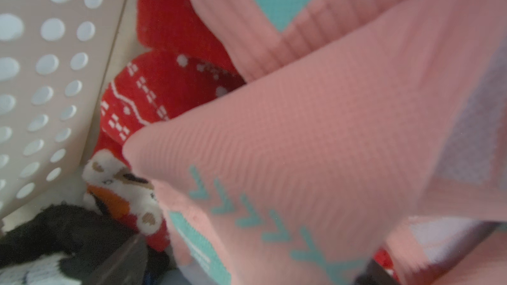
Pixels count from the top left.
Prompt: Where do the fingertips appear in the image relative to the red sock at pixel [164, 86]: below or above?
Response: The fingertips appear below the red sock at pixel [164, 86] in the image.

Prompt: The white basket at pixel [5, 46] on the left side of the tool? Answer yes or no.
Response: yes

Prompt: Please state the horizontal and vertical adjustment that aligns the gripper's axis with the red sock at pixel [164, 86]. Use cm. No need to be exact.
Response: It's 4 centimetres to the left and 5 centimetres up in the gripper's frame.

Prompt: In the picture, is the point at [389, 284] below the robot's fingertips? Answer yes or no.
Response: Yes.

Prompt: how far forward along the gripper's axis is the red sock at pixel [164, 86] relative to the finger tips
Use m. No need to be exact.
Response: Looks like 0.03 metres.

